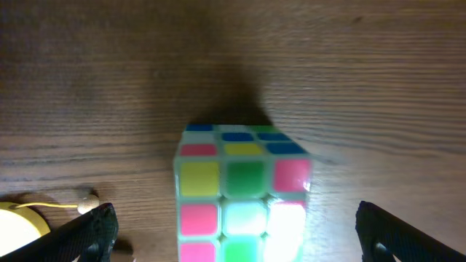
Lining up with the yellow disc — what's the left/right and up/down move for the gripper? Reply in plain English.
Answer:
To point right at the yellow disc, I need to shift 126 mm left and 41 mm down.
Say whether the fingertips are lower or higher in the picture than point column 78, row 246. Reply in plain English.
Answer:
The fingertips are higher in the picture.
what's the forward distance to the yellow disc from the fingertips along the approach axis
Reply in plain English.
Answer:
In the pointing direction, the distance still to close between the jaws and the yellow disc is 33 mm.
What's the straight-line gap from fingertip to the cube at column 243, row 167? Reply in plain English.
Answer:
From the end effector fingertips to the cube at column 243, row 167 it is 21 mm.
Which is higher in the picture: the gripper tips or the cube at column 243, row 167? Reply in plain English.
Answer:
In the picture, the cube at column 243, row 167 appears higher than the gripper tips.
